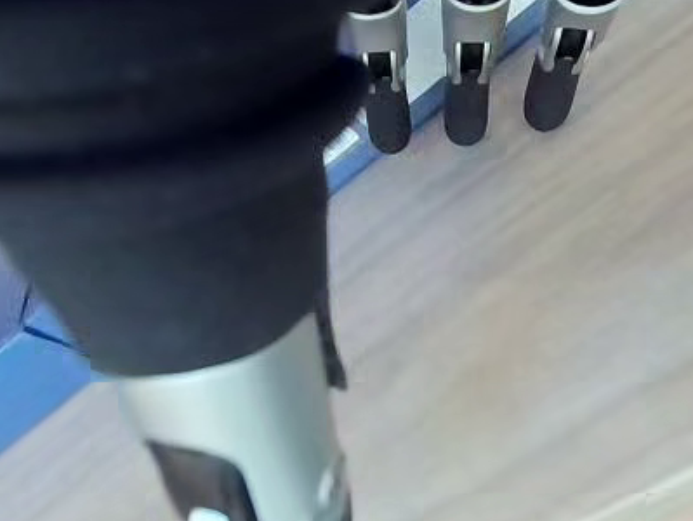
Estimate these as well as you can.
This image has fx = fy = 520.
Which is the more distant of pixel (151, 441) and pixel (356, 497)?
pixel (356, 497)

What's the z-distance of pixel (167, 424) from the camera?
63 mm

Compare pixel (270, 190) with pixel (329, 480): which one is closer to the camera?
pixel (270, 190)

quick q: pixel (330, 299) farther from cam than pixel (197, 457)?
yes

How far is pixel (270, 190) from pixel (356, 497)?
107 mm

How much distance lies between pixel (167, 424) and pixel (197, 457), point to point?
6 mm

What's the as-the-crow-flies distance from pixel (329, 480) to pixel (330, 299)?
97 mm

